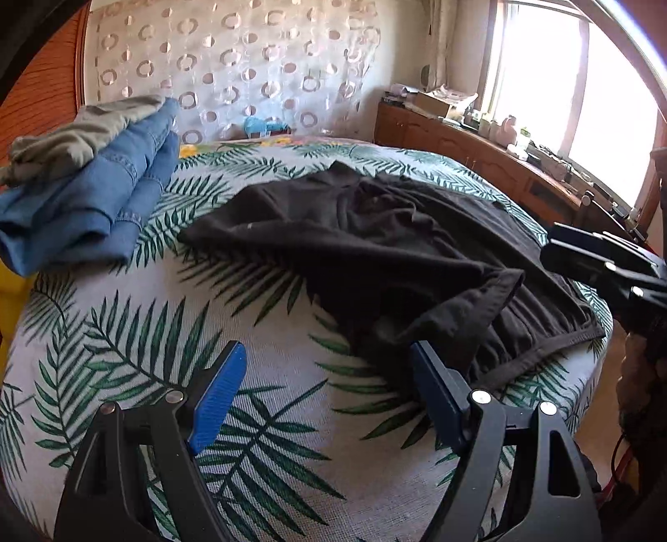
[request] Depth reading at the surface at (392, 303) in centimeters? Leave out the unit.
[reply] 15.1
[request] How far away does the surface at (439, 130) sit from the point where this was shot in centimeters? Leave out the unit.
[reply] 144.7
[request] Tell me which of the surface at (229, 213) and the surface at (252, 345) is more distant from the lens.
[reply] surface at (229, 213)
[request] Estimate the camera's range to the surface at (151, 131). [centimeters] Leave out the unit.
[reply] 20.6
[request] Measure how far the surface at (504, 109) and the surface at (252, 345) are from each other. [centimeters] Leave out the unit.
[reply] 224.6
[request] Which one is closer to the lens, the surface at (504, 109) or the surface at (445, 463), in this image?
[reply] surface at (445, 463)
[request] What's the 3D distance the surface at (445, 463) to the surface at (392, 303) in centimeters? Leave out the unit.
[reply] 9.9
